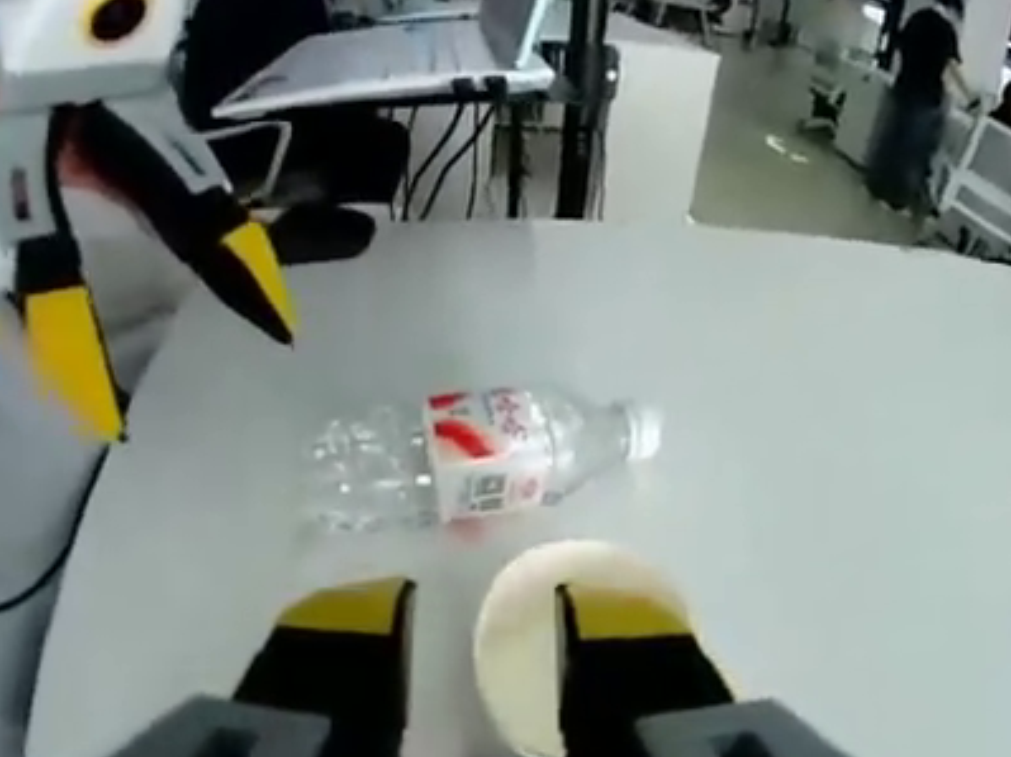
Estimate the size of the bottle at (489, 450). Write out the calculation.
Real size ≈ 17.5 cm
Opposite edges: (310, 478), (661, 425)
Apparent size = √((661 - 310)² + (478 - 425)²) = 355 px
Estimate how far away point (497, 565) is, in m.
0.238
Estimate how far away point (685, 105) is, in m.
1.641
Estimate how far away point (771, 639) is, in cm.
20.0
